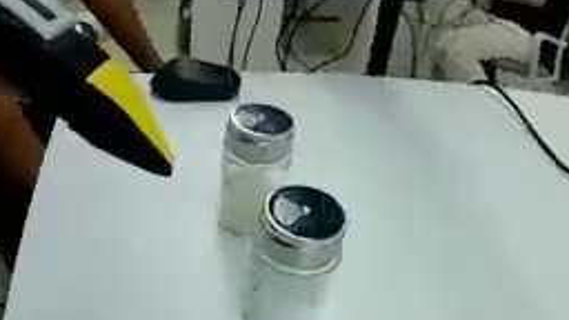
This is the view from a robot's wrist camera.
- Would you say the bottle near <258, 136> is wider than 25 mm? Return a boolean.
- true
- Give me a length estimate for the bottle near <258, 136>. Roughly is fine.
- It measures roughly 94 mm.
